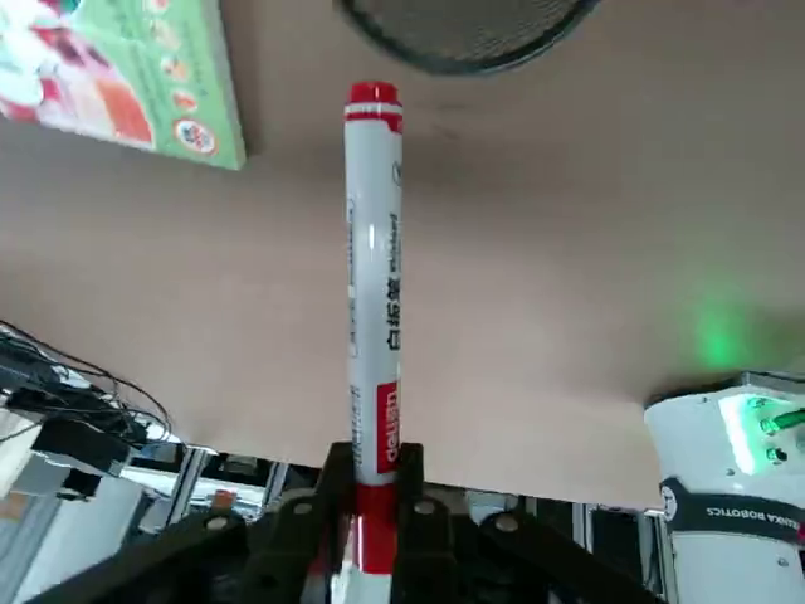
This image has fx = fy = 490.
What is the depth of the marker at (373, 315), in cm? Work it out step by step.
Real size ≈ 12.5 cm
Opposite edges: (373, 82), (373, 573)
Size in the image = 573 - 82 = 491 px
Depth = focal length · real size / size in the image = 490 · 12.5 / 491 = 12.5 cm
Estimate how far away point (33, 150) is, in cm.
37.3
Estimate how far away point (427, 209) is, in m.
0.36
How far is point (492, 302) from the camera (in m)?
0.46
